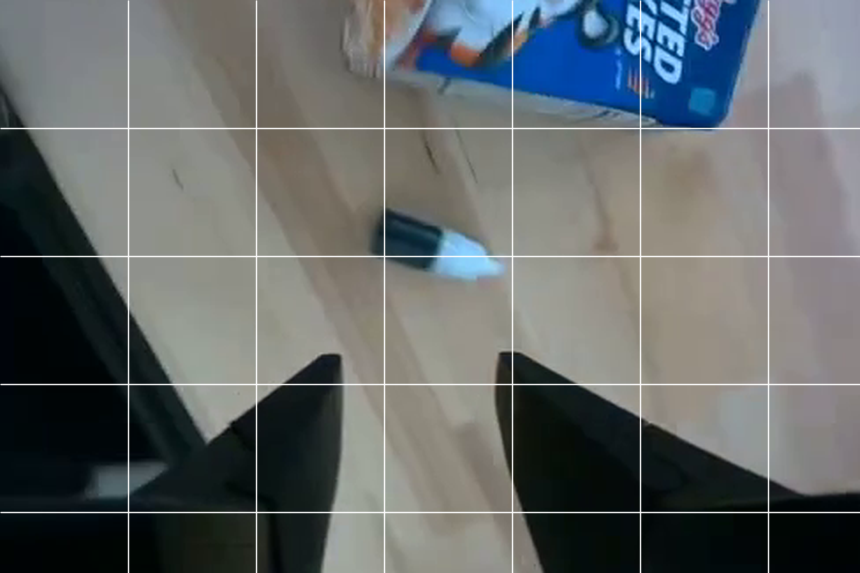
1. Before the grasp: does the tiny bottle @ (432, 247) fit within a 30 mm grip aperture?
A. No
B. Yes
B. Yes
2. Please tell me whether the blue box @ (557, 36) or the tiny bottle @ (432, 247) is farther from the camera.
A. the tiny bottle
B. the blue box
A. the tiny bottle
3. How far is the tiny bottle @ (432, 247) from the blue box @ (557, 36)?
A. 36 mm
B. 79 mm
B. 79 mm
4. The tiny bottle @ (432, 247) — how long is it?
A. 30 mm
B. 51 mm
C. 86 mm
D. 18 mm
B. 51 mm
